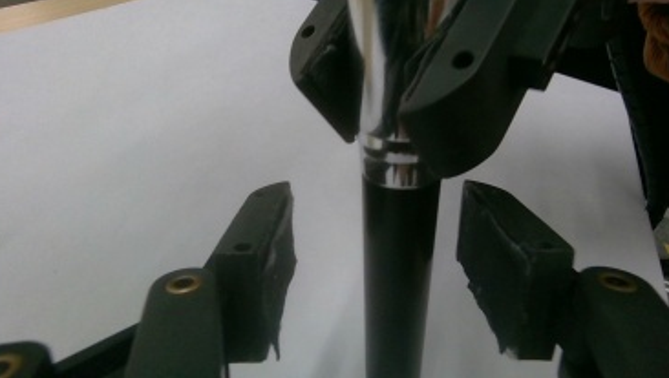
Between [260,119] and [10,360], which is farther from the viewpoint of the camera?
[260,119]

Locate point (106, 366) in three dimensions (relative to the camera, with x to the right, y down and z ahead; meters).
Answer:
(-0.035, 0.027, 0.061)

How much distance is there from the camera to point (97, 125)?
0.251m

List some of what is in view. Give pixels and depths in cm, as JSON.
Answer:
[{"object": "black handle", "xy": [397, 278], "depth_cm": 9.0}]

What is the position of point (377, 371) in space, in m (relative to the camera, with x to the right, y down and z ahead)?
(0.012, 0.052, 0.112)

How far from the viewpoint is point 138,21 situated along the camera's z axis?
1.232 feet

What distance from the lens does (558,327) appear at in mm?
71

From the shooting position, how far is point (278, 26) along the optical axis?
416 millimetres

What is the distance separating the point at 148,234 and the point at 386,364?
0.453ft

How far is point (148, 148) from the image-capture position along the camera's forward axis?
0.792ft

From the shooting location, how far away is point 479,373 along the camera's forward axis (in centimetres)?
16.6

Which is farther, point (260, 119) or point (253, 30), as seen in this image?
point (253, 30)

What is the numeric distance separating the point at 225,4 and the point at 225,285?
44.4cm

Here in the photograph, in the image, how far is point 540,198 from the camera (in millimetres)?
262

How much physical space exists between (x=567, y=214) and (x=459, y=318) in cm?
12.3

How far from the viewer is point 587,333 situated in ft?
0.201

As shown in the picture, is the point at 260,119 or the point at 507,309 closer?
the point at 507,309

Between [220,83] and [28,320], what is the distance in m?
0.209
